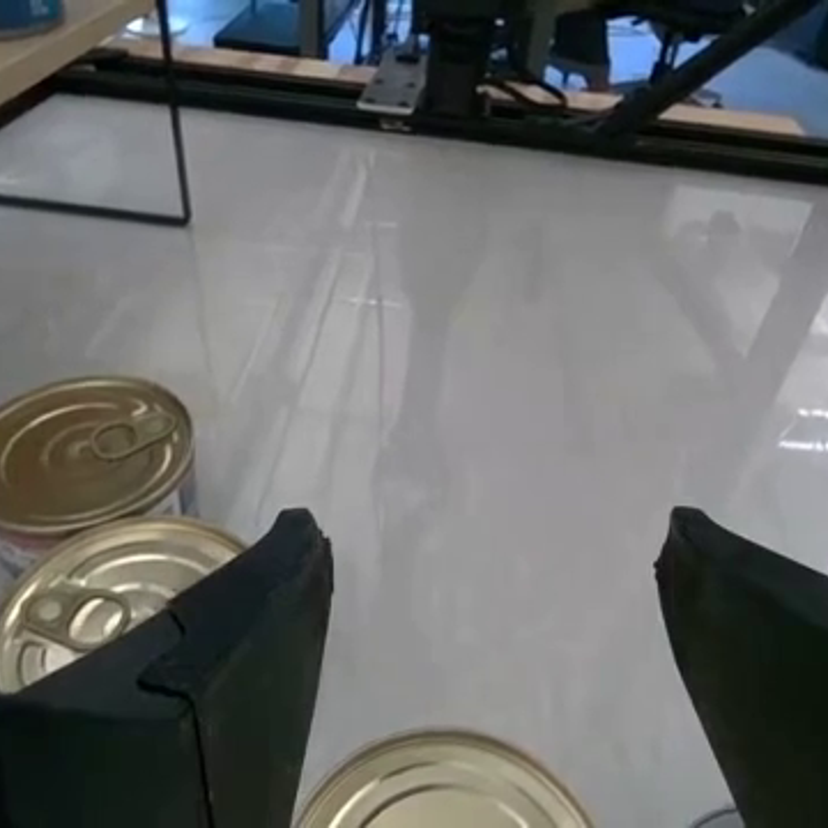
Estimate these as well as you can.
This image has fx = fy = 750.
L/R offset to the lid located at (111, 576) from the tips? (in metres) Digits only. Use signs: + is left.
+0.114
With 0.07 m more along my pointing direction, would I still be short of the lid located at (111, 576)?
Yes.
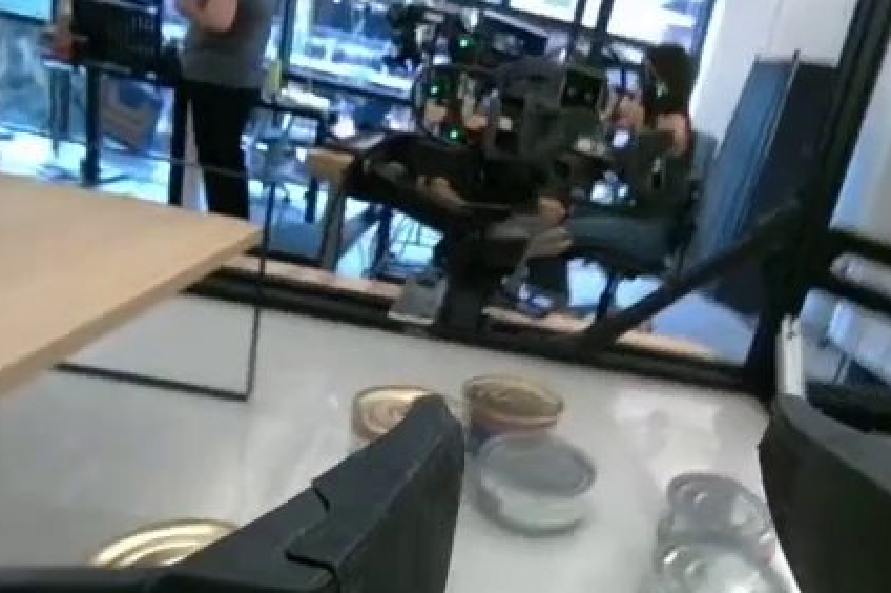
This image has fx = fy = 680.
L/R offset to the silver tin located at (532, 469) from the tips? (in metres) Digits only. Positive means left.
+0.022
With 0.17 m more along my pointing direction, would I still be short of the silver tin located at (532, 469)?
Yes.
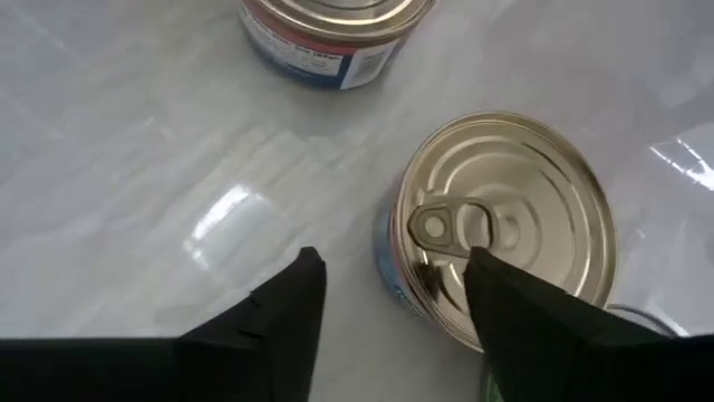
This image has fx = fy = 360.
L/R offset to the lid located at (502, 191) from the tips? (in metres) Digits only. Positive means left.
-0.038
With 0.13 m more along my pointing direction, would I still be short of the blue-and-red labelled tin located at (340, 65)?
No.
